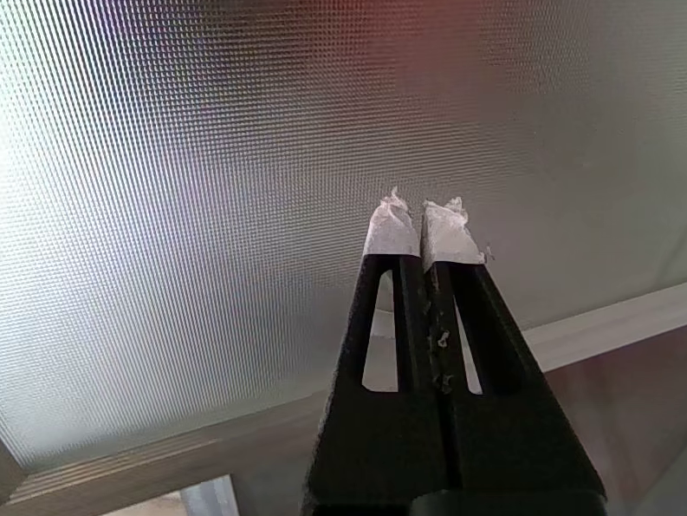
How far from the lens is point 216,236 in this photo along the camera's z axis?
37.8 cm

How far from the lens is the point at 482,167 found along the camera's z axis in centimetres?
37.3

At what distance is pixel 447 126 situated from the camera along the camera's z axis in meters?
0.351

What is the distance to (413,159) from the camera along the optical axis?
36.2cm

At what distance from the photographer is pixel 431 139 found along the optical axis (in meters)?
0.356

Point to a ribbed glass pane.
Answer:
(158, 143)
